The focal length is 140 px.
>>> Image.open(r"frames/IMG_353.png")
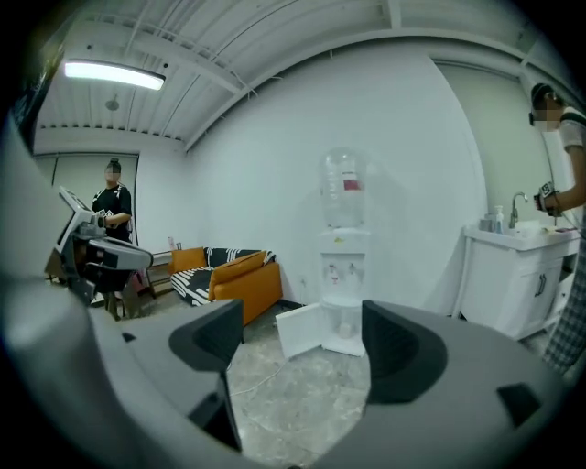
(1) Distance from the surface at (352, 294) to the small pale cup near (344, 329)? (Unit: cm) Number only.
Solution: 33.9
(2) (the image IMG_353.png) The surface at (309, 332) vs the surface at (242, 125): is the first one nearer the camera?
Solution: Yep.
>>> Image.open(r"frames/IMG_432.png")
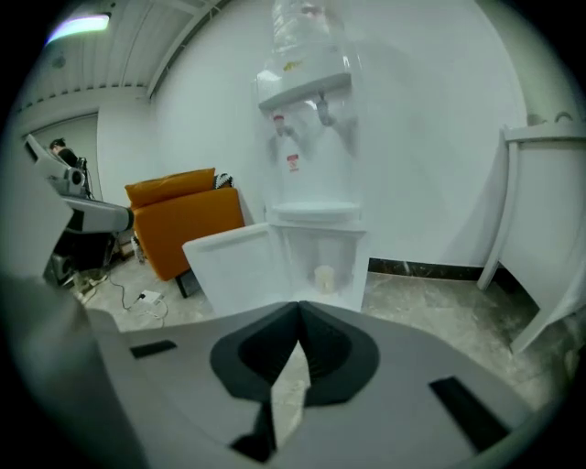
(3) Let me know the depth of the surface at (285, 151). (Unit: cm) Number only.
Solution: 34.3
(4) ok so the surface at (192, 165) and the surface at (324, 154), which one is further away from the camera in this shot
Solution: surface at (192, 165)
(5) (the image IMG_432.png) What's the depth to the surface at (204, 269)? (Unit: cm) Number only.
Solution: 38.8
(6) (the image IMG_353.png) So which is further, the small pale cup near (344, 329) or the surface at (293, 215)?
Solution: surface at (293, 215)
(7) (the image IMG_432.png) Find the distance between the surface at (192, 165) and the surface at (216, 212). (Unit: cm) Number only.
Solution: 79.9
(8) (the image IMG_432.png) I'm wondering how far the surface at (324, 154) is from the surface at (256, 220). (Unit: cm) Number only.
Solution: 75.9
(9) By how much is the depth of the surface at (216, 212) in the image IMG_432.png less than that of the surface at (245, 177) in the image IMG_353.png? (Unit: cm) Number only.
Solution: 71.6
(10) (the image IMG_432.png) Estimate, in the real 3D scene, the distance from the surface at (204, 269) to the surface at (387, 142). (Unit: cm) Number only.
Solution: 85.3
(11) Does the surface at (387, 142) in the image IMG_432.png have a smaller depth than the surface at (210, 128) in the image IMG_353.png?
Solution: Yep.
